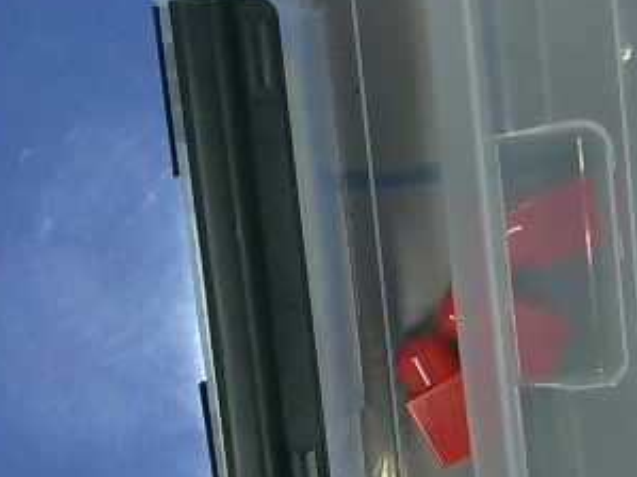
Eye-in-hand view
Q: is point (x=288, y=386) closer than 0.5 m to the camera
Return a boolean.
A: true
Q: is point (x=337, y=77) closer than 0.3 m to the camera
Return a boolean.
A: false
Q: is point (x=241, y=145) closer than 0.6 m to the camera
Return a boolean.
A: true
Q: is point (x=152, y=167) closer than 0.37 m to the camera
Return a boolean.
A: false
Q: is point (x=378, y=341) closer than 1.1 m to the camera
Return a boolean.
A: true
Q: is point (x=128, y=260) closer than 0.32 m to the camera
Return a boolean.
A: false
